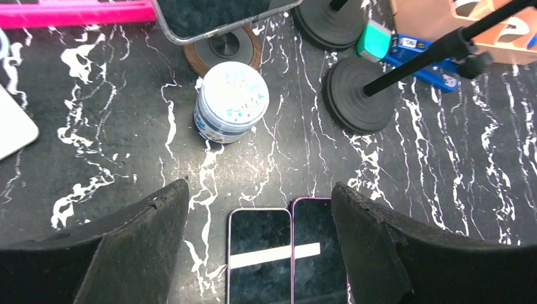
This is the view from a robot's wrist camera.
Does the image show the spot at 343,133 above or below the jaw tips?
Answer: above
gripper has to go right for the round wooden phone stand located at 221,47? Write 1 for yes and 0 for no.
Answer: 0
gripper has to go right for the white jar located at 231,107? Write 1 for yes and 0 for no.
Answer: 0
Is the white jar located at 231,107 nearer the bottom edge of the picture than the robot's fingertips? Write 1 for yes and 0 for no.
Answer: 0
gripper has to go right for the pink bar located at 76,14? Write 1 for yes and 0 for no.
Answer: 0
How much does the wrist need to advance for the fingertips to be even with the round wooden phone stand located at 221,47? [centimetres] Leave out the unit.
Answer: 22
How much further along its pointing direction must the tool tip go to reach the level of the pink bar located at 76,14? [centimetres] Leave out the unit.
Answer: 20
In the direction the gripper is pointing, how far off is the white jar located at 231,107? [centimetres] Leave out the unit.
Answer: 11
